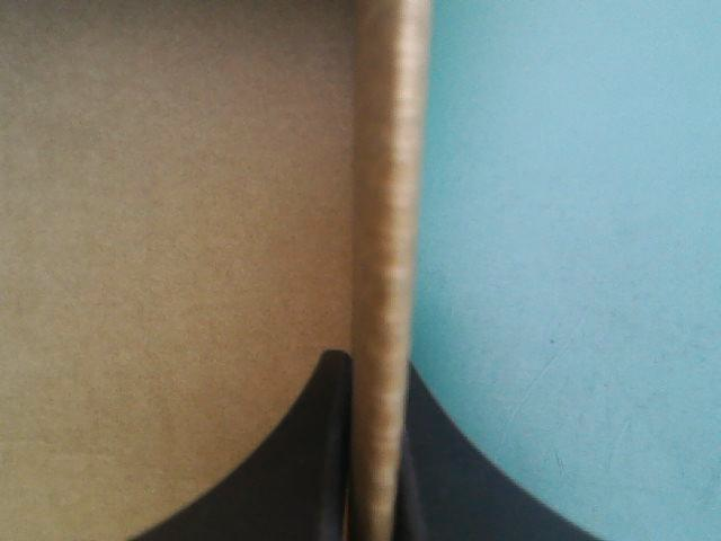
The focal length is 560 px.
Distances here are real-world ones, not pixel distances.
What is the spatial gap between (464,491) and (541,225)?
0.26 metres

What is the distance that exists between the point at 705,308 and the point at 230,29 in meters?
0.26

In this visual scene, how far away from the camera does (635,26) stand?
341 millimetres

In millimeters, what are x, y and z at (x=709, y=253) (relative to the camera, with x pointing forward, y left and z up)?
(287, -179, -4)

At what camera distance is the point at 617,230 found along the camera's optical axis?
29.9 centimetres

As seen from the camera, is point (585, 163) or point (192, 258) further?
point (585, 163)

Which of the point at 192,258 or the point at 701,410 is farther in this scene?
the point at 701,410

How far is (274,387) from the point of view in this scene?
18.0 centimetres

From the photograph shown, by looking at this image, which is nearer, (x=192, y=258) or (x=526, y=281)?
(x=192, y=258)

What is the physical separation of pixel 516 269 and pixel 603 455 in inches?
3.84

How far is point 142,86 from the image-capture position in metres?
0.16

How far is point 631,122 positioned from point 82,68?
11.16 inches

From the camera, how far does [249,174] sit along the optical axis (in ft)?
0.54

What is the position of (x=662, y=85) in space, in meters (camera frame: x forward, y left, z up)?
(0.324, -0.175, 0.092)

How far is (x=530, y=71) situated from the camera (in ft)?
1.12

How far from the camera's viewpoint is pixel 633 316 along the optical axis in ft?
0.93

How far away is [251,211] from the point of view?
169 millimetres

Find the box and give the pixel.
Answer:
(389, 170)
